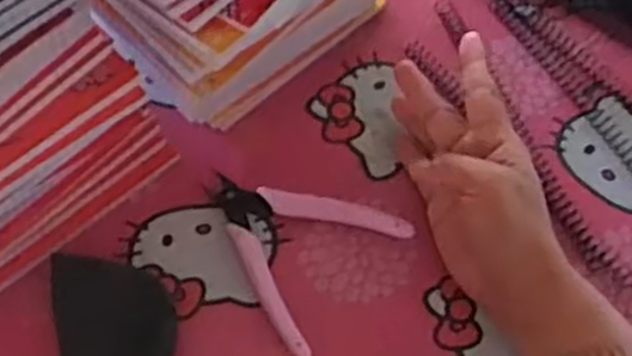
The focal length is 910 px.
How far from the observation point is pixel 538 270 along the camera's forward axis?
0.456m

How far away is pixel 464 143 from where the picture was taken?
0.509 m

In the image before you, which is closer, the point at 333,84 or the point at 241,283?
the point at 241,283

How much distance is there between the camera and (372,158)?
0.554m

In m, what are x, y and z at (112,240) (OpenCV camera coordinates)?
(-0.118, 0.036, 0.521)

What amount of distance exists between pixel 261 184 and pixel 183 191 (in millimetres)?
46

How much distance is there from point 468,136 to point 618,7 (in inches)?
7.11

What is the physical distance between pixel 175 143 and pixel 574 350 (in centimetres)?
25.8

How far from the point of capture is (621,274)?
1.678 feet

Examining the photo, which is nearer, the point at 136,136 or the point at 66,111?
the point at 66,111

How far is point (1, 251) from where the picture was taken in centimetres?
49.6

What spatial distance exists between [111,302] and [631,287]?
28.8cm

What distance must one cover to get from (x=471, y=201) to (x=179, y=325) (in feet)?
0.563

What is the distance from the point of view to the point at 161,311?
0.474 metres

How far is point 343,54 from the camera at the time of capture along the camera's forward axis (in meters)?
0.594

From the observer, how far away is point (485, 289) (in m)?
0.476

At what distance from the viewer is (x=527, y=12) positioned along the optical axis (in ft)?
2.009

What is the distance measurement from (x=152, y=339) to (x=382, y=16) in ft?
0.895

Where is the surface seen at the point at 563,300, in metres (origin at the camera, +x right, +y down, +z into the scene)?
(0.124, 0.061, 0.452)

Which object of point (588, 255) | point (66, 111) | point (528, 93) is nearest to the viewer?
point (66, 111)

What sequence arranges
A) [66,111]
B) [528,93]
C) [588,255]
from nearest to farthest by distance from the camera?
[66,111]
[588,255]
[528,93]

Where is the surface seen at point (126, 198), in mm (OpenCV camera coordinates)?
(-114, 13, 539)

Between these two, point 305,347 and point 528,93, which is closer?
point 305,347
